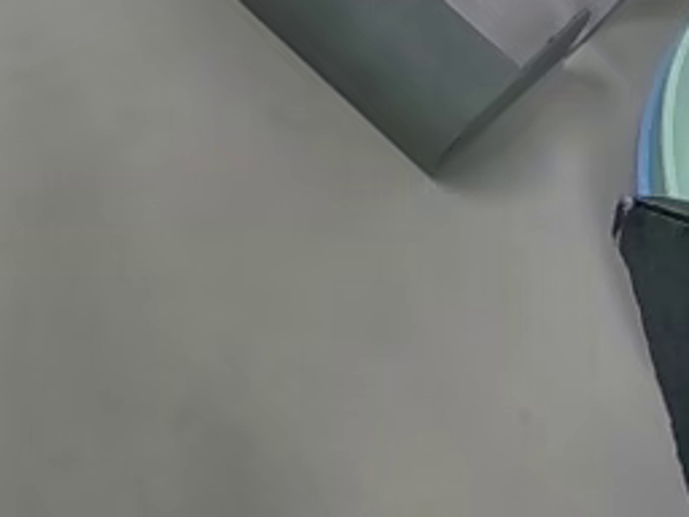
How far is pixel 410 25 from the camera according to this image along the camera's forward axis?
0.228 m

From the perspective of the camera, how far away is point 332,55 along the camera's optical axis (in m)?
0.236

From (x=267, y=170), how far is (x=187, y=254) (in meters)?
0.028

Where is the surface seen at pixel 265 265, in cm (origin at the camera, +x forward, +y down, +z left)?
(22.2, 0.1, 1.7)

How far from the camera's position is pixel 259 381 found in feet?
0.688

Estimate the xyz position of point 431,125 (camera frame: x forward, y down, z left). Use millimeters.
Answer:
(230, -28, -18)

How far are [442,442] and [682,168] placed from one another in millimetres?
88

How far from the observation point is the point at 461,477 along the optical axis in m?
0.216

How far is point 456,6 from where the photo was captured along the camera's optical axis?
0.833 ft

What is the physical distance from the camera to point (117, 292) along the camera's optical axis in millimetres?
207

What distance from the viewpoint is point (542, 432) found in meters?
0.226

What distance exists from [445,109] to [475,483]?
74 millimetres

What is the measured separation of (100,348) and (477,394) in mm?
76

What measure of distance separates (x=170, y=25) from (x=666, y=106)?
11.0 cm

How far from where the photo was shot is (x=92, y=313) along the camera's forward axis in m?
0.204

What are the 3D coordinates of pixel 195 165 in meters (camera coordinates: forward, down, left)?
(0.227, -0.020, 0.032)

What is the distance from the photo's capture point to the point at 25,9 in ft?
0.754

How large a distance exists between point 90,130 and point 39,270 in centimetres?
3.5
